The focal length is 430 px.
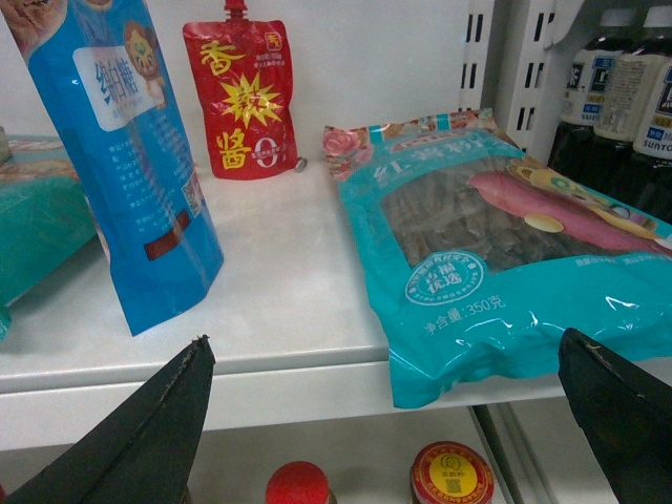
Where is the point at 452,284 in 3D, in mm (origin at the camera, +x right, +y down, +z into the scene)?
(54, 10, 216)

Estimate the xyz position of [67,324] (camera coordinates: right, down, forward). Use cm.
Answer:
(-16.0, 3.5, 24.2)

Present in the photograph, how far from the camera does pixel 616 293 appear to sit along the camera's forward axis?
0.643 ft

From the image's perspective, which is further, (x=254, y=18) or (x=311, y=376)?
(x=254, y=18)

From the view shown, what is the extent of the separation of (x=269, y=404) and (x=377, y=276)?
0.090 meters

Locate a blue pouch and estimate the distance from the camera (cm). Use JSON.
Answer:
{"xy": [131, 158], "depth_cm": 19.9}

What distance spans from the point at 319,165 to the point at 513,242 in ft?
0.982

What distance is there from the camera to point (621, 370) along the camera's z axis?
8.2 centimetres

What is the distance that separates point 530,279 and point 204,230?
0.638 feet

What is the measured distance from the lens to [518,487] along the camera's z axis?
45.5 centimetres

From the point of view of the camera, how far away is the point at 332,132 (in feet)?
1.573

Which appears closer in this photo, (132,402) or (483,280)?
(132,402)

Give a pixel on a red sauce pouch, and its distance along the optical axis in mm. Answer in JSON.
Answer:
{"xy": [239, 100], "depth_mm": 419}

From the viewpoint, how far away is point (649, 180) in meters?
0.371

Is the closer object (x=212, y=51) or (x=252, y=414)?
(x=252, y=414)

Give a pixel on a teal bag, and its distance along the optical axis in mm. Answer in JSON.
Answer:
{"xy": [494, 253], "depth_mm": 228}

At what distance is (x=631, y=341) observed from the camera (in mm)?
188

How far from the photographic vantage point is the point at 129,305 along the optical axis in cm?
22.5

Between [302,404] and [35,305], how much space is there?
182mm

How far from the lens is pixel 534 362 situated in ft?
0.626
